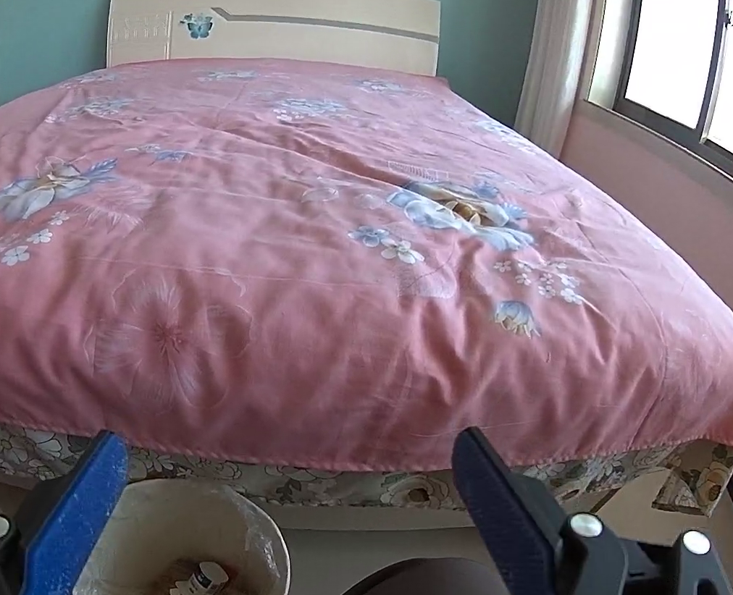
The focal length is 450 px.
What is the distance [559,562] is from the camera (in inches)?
2.72

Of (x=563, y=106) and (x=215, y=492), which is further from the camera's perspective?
(x=563, y=106)

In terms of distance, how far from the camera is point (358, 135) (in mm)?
898

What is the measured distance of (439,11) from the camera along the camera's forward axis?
203.8cm

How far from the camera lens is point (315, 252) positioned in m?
0.444

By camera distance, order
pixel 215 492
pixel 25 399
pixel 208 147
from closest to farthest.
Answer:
pixel 25 399 < pixel 215 492 < pixel 208 147

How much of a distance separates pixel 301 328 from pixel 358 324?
0.050m

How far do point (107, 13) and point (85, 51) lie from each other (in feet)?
0.871

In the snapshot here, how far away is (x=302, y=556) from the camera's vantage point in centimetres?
69.3

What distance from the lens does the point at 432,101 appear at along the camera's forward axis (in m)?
1.561

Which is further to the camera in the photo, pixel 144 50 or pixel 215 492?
pixel 144 50

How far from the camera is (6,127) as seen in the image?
0.815 meters

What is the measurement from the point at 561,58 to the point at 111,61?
7.657ft

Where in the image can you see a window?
[728, 32]

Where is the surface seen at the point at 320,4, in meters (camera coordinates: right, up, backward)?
(-0.170, 1.529, -1.954)

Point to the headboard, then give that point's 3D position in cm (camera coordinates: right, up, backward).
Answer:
[292,21], at (-31.9, 144.7, -198.0)

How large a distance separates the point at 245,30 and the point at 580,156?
1785mm

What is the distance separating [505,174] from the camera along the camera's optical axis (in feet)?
2.714

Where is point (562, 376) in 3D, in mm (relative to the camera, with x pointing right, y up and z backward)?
(201, -76, -416)
